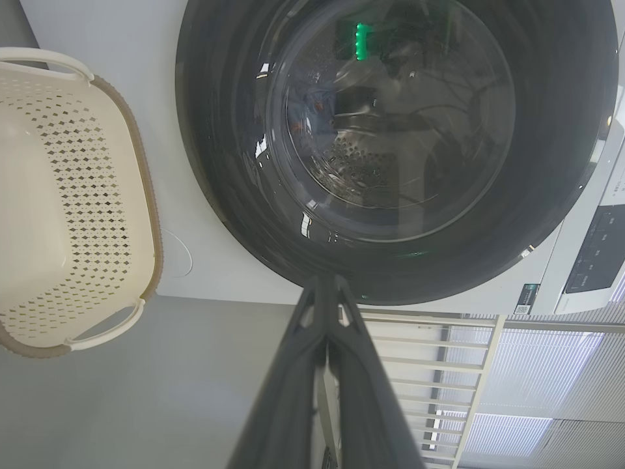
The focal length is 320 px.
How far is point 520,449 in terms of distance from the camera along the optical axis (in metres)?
1.525

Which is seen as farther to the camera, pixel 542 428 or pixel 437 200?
pixel 542 428

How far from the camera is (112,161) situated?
1.447ft

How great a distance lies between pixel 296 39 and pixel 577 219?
15.86 inches

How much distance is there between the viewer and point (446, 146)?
404mm

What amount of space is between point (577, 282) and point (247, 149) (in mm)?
488

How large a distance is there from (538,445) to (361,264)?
1.782 metres

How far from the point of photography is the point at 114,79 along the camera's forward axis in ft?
1.359

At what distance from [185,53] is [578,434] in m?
2.070

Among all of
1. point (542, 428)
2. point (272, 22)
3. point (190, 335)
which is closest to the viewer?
point (272, 22)

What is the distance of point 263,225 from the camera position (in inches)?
17.42

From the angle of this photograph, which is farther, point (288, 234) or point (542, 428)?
point (542, 428)

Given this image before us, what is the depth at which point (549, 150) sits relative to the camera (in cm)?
32.2

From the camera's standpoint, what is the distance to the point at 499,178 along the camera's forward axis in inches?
14.63

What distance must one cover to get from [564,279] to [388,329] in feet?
4.288

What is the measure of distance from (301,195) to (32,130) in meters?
0.365

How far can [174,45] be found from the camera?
378 millimetres

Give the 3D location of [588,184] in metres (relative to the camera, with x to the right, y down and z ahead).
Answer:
(0.320, -0.057, 0.338)

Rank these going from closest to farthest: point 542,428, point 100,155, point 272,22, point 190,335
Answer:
point 272,22
point 100,155
point 190,335
point 542,428

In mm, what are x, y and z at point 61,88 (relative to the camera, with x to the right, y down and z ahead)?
(-293, -170, 374)

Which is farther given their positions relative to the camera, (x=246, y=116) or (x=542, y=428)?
(x=542, y=428)

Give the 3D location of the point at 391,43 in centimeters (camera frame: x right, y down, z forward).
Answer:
(9.2, -22.4, 35.7)

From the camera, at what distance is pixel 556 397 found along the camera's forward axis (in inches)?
50.97
